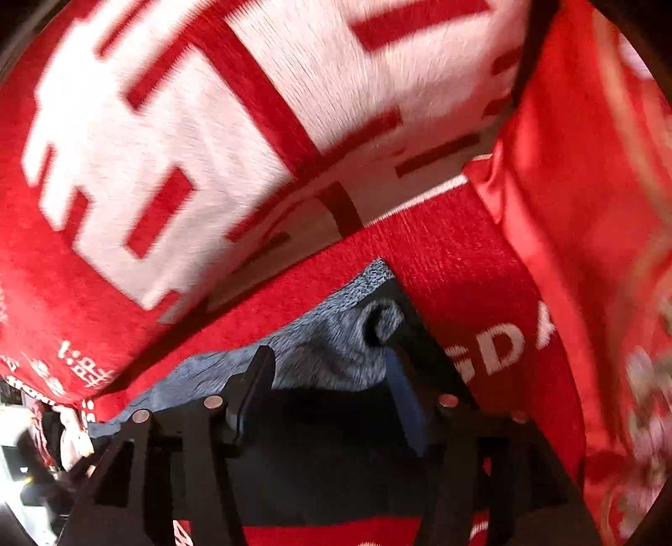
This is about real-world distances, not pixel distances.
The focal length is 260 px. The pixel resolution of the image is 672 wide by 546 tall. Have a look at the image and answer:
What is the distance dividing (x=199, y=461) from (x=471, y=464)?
69mm

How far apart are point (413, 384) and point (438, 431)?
0.080ft

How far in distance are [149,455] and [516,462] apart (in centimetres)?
10.0

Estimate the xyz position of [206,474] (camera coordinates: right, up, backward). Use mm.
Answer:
(-30, -46, -45)

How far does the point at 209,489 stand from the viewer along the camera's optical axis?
0.041 m

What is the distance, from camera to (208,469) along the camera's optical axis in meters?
0.047

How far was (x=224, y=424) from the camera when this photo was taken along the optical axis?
0.229 feet

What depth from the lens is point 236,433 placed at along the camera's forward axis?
6.7 centimetres

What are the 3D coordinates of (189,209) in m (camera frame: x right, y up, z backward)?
(-0.099, 0.055, -0.157)

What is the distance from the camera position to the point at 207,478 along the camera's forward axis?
0.044 metres

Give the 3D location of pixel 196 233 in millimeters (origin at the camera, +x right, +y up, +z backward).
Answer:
(-99, 40, -172)

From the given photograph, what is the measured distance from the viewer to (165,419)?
6.6cm

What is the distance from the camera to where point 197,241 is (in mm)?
178

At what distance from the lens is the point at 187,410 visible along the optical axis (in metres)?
0.069

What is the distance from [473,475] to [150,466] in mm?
84

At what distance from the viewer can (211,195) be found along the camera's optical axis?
153mm
